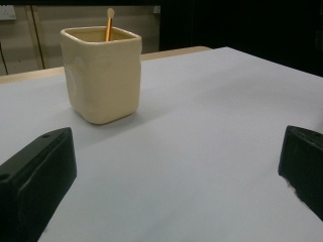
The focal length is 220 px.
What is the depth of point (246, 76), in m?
0.498
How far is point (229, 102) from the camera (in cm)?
38.5
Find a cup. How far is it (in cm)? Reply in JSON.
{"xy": [100, 73], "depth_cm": 25.0}
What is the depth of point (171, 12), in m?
1.382
